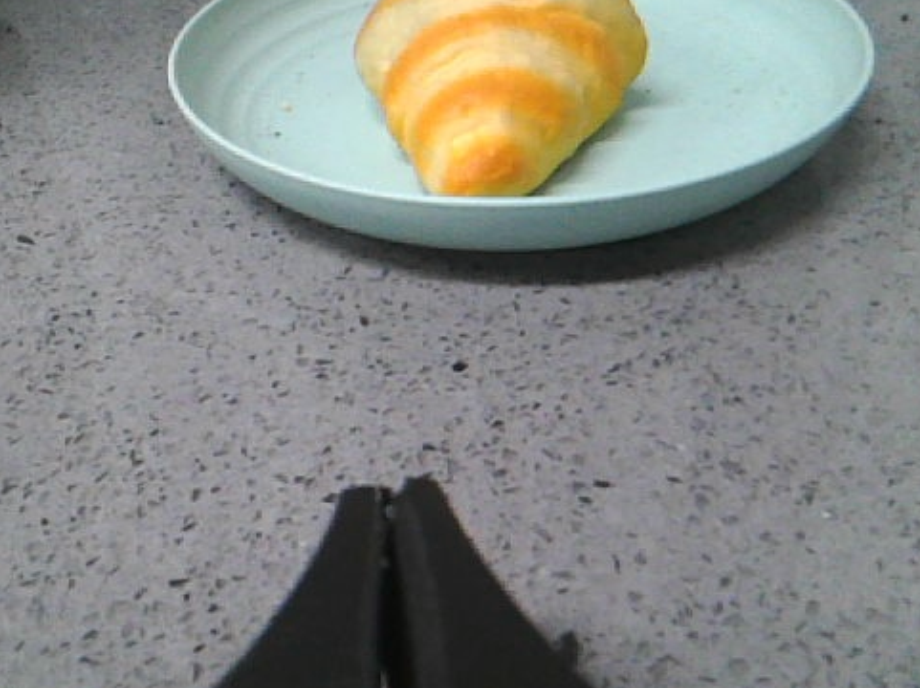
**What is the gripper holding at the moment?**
Nothing

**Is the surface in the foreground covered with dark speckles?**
Yes, the grey surface is covered with dark speckles.

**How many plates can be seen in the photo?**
One plate

**can u tell if the pale green plate @ (737, 90) is left or right of gripper**
Right.

**How far must I push the gripper forward so the fingertips line up with the bread @ (505, 52) in inches?**
6 inches.

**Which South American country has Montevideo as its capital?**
Montevideo is the capital of Uruguay.

